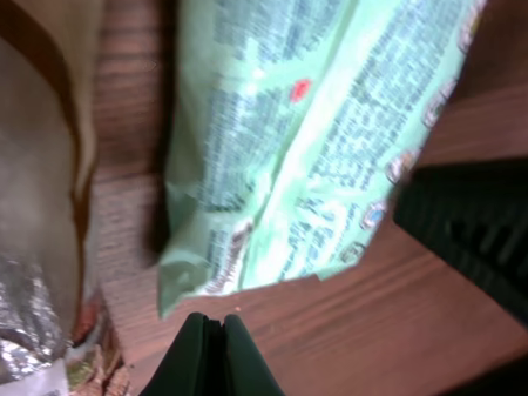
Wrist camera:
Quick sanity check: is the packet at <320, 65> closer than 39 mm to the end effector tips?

no

